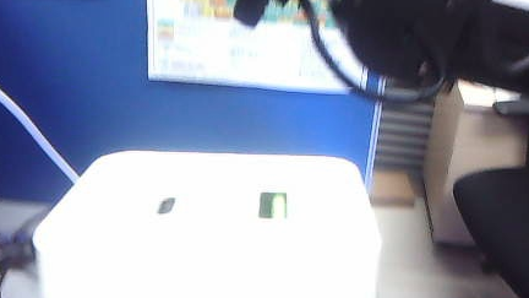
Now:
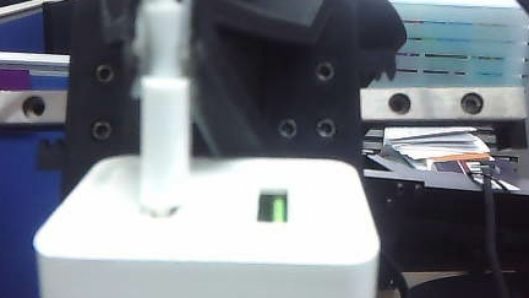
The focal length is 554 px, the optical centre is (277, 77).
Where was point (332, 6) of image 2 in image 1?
moved
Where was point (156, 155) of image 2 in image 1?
moved
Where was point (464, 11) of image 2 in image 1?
out of view
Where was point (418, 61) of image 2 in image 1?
out of view
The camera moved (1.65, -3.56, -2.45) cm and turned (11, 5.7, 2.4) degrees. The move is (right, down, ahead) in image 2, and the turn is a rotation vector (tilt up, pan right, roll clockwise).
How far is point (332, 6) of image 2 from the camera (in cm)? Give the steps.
Same point in image 1: it moved, so can't triangulate
Depth by eye ≈ 14.4 cm
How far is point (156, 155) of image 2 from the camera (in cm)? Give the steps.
Same point in image 1: it moved, so can't triangulate
Depth by eye ≈ 8.3 cm
